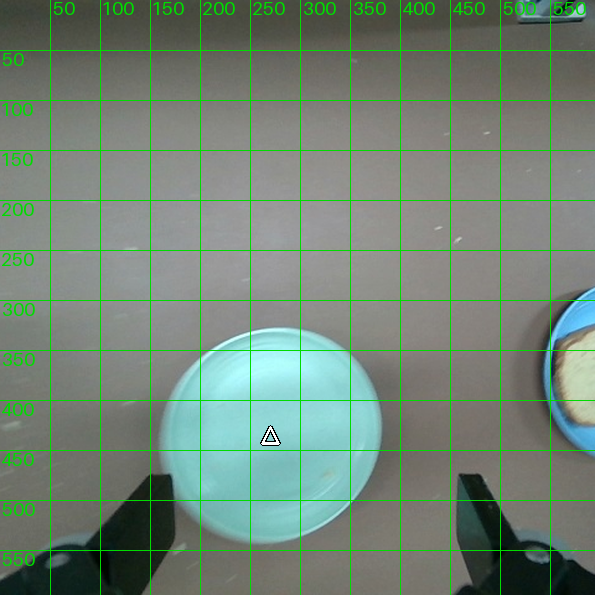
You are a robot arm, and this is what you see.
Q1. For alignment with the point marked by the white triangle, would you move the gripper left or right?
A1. The point marked by the white triangle? left.

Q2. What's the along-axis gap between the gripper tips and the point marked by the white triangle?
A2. 29.3 centimetres or so.

